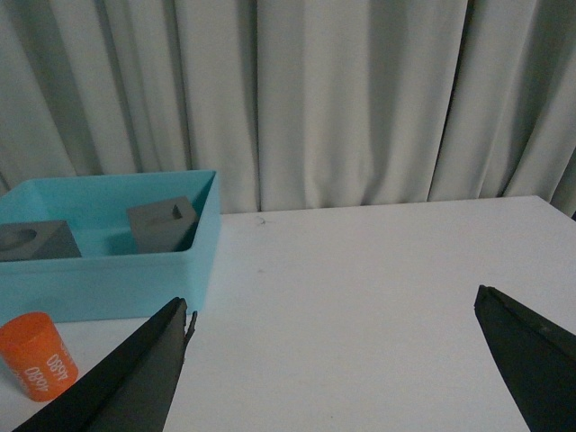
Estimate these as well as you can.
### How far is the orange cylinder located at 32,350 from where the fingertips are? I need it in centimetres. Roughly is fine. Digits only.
35

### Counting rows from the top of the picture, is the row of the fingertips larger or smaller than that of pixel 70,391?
smaller

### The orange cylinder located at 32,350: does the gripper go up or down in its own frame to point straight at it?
down

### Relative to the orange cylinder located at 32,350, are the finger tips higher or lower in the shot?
higher

